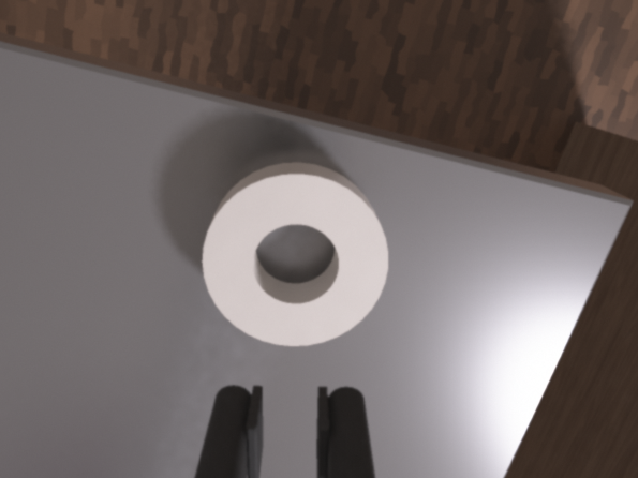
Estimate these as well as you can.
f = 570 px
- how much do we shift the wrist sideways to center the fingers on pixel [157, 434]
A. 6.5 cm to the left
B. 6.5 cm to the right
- A
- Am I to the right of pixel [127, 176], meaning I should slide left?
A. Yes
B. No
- A
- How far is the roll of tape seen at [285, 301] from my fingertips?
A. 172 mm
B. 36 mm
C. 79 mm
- C
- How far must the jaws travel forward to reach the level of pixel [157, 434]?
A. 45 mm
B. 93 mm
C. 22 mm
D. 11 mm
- B
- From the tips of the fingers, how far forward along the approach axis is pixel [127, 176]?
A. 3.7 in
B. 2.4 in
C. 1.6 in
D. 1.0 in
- A
